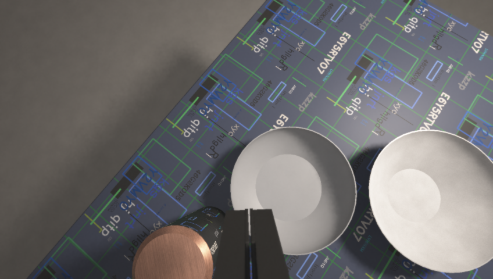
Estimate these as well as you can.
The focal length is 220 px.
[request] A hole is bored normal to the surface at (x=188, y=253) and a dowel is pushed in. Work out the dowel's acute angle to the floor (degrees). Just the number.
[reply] 90
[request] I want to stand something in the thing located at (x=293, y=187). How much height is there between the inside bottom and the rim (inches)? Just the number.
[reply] 1.2
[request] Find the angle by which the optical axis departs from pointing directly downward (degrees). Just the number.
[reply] 11
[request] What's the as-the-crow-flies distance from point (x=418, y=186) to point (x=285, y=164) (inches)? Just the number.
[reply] 6.6
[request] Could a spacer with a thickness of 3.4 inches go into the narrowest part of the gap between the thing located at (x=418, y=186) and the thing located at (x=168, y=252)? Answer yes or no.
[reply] yes
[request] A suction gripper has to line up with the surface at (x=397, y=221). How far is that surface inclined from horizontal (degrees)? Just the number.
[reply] 35
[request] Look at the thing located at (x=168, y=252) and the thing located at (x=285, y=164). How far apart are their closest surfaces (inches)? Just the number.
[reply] 0.6
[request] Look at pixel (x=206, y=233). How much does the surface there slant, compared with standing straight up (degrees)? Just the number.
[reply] 0
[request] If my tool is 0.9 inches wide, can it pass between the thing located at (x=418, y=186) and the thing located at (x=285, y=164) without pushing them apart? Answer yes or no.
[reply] no
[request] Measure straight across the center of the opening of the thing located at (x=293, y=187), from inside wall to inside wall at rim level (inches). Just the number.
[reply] 5.4
